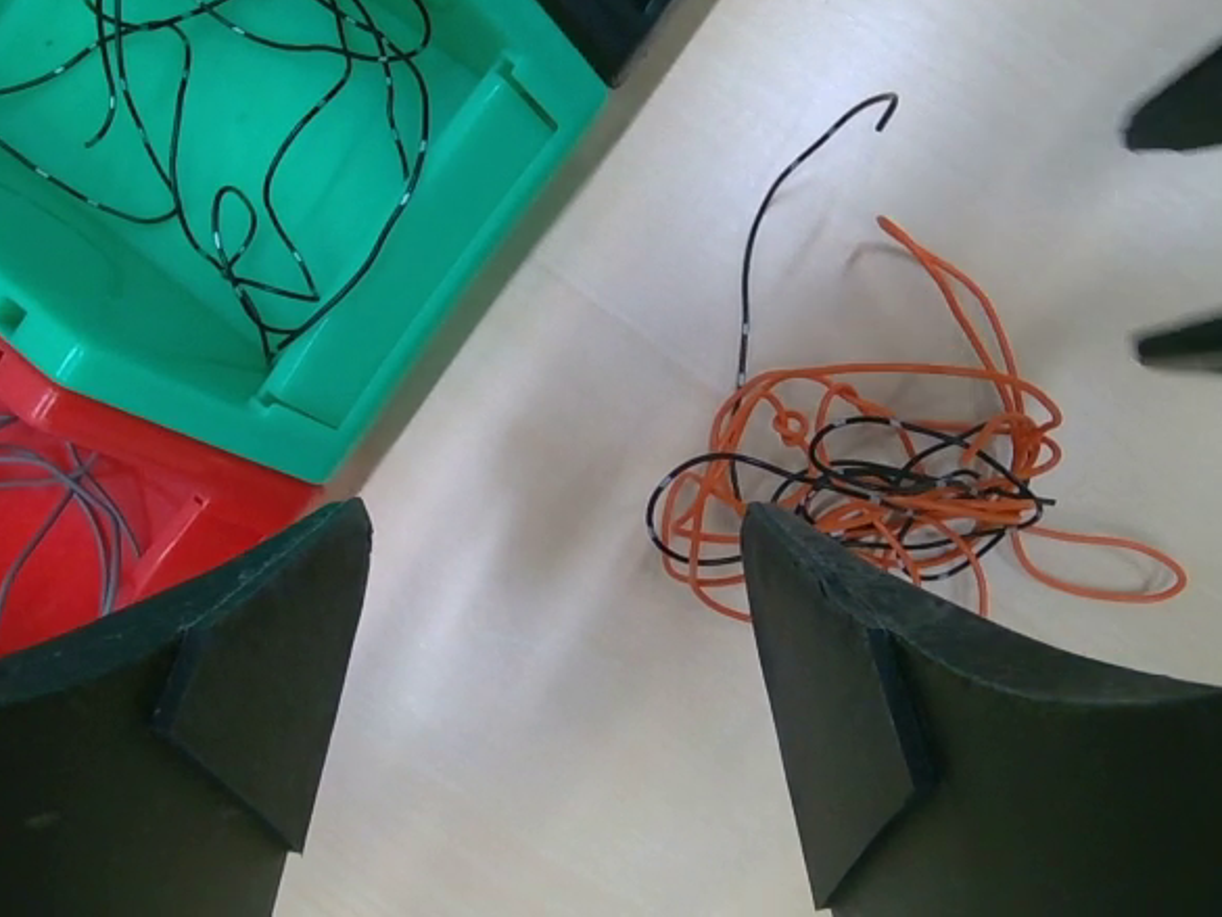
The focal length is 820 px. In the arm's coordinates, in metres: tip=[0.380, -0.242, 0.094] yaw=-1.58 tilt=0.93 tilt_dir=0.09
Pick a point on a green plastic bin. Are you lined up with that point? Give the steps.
Green plastic bin: at (103, 299)
Spot straight below the gripper: (600, 494)
Error right in the image ≈ -0.103 m
Error up in the image ≈ 0.046 m
Image right, in the arm's axes = (cos(yaw), sin(yaw)) = (cos(-1.58), sin(-1.58)) = (-0.009, -1.000)
Image up, in the arm's axes = (-sin(yaw), cos(yaw)) = (1.000, -0.009)
Move = error right · image right + error up · image up = -0.103 · (-0.009, -1.000) + 0.046 · (1.000, -0.009) = (0.047, 0.103) m
Goal = tip + move = (0.380, -0.242) + (0.047, 0.103) = (0.427, -0.139) m
Length of the move = √(0.047² + 0.103²) = 0.113 m
Lined up (within 0.02 m)? 0.113 ≥ 0.02, so no
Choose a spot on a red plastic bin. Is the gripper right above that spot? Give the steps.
Red plastic bin: at (199, 504)
Spot straight below the gripper: (600, 494)
Error right in the image ≈ -0.088 m
Error up in the image ≈ 0.000 m
Image right, in the arm's axes = (cos(yaw), sin(yaw)) = (cos(-1.58), sin(-1.58)) = (-0.009, -1.000)
Image up, in the arm's axes = (-sin(yaw), cos(yaw)) = (1.000, -0.009)
Move = error right · image right + error up · image up = -0.088 · (-0.009, -1.000) + 0.000 · (1.000, -0.009) = (0.001, 0.088) m
Goal = tip + move = (0.380, -0.242) + (0.001, 0.088) = (0.381, -0.154) m
Length of the move = √(0.001² + 0.088²) = 0.088 m
Lined up (within 0.02 m)? 0.088 ≥ 0.02, so no
